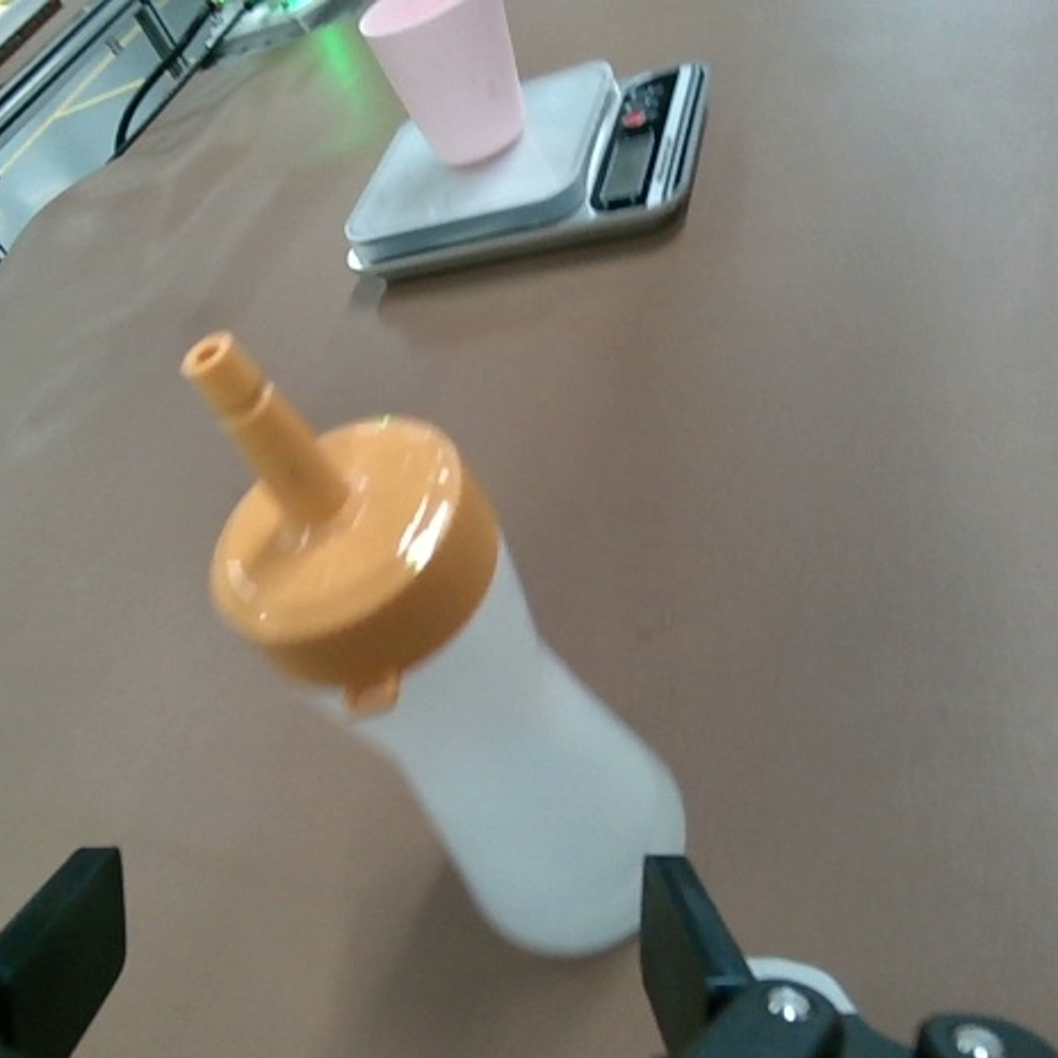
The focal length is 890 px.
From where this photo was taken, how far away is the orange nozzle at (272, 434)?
150 mm
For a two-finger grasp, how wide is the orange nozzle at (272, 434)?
11 mm
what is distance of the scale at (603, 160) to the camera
481 mm
